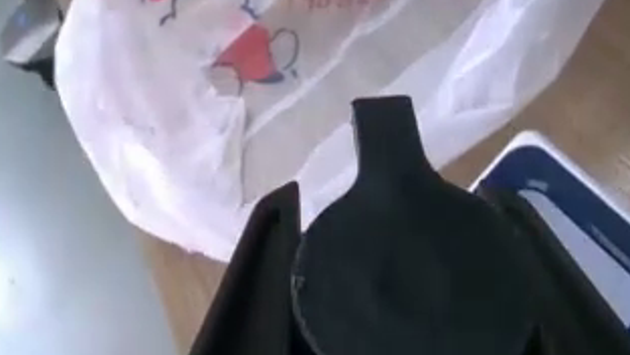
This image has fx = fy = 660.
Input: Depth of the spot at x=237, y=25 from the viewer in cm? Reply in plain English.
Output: The spot at x=237, y=25 lies at roughly 42.4 cm from the camera.
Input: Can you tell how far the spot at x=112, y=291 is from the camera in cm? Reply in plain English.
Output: The camera sees the spot at x=112, y=291 at a depth of 161.4 cm.
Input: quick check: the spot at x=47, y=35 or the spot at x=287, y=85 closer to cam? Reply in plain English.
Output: Out of the spot at x=47, y=35 and the spot at x=287, y=85, closest to the camera is the spot at x=287, y=85.
